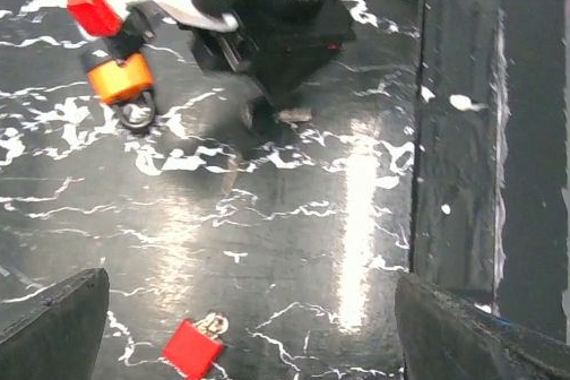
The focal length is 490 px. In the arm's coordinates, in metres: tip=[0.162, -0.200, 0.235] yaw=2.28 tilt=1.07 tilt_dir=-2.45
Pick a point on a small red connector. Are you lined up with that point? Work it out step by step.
Small red connector: at (91, 10)
Spot straight below the gripper: (242, 305)
Error right in the picture ≈ -0.072 m
Error up in the picture ≈ 0.128 m
Picture right, in the arm's axes = (cos(yaw), sin(yaw)) = (cos(2.28), sin(2.28)) = (-0.651, 0.759)
Picture up, in the arm's axes = (-sin(yaw), cos(yaw)) = (-0.759, -0.651)
Move = error right · picture right + error up · picture up = -0.072 · (-0.651, 0.759) + 0.128 · (-0.759, -0.651) = (-0.050, -0.138) m
Goal = tip + move = (0.162, -0.200) + (-0.050, -0.138) = (0.112, -0.338) m
Length of the move = √((-0.050)² + (-0.138)²) = 0.147 m
Lined up (within 0.02 m)? 0.147 ≥ 0.02, so no
